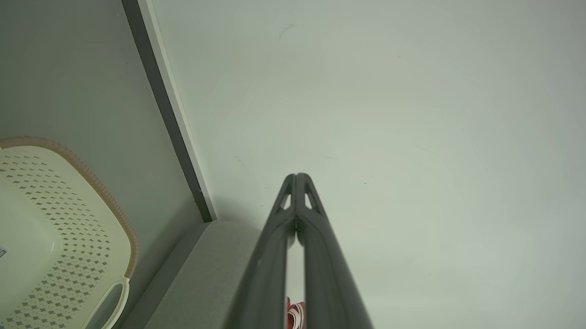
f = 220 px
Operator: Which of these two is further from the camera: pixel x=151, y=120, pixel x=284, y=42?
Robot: pixel x=151, y=120
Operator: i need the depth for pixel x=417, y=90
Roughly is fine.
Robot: It's 46 centimetres away.
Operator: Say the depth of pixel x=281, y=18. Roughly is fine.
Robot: The camera is 45 centimetres from pixel x=281, y=18.
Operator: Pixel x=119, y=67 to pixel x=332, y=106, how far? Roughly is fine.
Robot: Looks like 50 centimetres.
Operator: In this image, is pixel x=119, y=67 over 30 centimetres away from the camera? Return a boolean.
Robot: true
